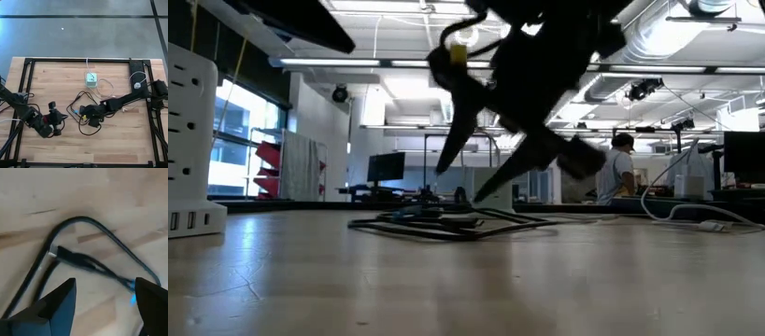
the metal-tipped plug at pixel (62, 253) sideways correction:
0.034 meters left
gripper advance to level with the metal-tipped plug at pixel (62, 253):
0.028 meters
